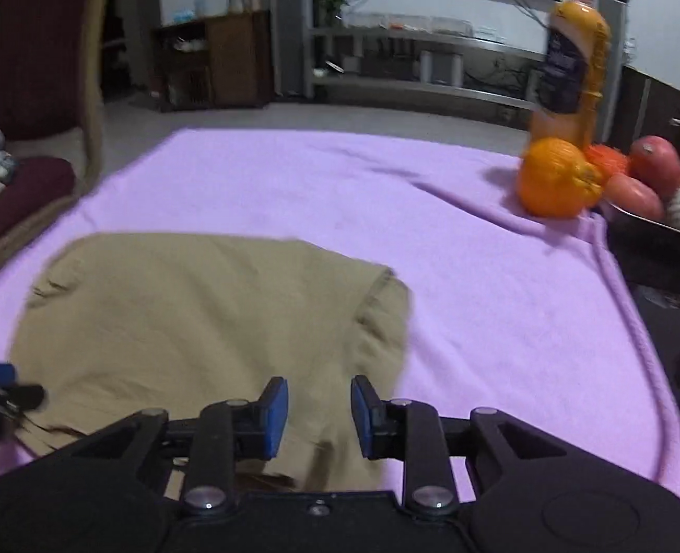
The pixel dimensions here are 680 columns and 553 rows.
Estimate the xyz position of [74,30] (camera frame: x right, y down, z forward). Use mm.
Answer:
(-396, -385, 400)

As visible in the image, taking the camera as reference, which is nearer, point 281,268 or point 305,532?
point 305,532

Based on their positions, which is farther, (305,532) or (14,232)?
(14,232)

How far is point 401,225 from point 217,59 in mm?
2179

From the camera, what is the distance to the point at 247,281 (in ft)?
0.822

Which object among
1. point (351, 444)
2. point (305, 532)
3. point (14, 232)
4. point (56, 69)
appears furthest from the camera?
point (56, 69)

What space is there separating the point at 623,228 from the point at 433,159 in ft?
0.900

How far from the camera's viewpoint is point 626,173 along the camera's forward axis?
0.407 metres

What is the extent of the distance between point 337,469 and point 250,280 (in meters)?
0.134

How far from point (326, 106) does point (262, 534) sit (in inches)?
93.13

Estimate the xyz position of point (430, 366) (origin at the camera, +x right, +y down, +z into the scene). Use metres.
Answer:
(0.058, 0.058, 0.242)

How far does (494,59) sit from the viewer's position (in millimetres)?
1929

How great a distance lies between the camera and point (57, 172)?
1.439ft

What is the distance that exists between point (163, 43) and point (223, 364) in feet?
8.565

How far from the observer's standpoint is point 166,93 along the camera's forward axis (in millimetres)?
2209

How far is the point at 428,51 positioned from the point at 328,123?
0.725 meters

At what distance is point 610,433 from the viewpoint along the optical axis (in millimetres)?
194

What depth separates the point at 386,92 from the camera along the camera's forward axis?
2.198 m

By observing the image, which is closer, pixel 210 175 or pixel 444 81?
pixel 210 175

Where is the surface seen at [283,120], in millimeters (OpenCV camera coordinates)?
(-293, -831, 1941)

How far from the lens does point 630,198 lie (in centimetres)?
36.3

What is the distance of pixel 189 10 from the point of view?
6.831 feet

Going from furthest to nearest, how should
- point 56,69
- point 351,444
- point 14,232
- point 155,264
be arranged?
point 56,69 > point 14,232 > point 155,264 > point 351,444
